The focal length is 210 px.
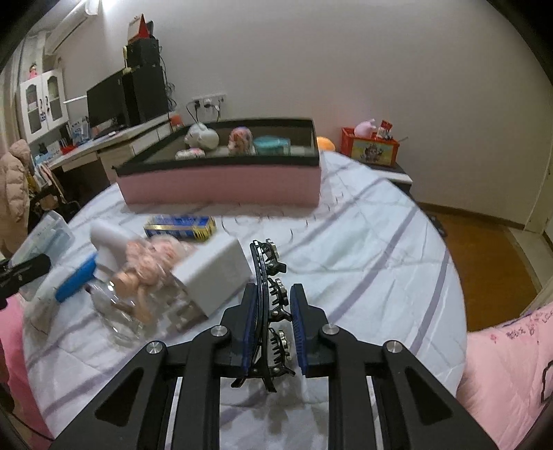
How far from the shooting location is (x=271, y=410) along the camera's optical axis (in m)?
0.090

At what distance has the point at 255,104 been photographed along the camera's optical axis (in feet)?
3.810

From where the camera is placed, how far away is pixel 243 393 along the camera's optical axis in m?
0.099

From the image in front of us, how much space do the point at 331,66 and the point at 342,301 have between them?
1.355 m

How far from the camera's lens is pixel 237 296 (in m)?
0.153

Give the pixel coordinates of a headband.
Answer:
[268, 294]

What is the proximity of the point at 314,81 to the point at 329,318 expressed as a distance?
1.345 metres

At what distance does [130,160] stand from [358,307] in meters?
0.353

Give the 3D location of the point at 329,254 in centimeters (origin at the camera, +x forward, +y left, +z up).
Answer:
(17.8, -4.9, -1.5)

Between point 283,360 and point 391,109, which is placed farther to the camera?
point 391,109

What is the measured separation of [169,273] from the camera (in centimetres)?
13.3

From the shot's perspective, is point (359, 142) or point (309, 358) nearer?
point (309, 358)

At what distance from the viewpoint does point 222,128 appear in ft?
1.327

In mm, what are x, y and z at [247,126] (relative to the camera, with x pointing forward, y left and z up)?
(397, 52, 228)

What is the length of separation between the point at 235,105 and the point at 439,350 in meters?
1.467

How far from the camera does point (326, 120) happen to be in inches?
46.25

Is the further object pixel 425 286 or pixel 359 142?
pixel 359 142

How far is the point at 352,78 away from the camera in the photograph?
95.9 cm
